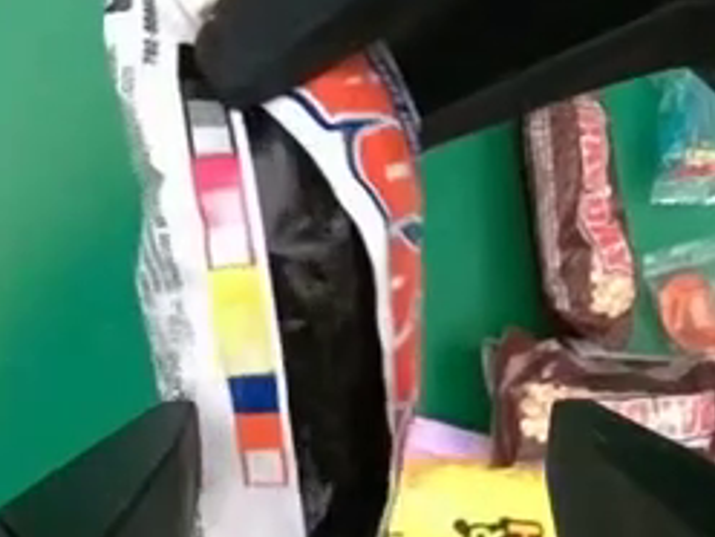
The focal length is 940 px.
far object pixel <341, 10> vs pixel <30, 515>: Pixel <341, 10>
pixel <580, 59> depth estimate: 12.8 cm
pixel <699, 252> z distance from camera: 34.9 cm
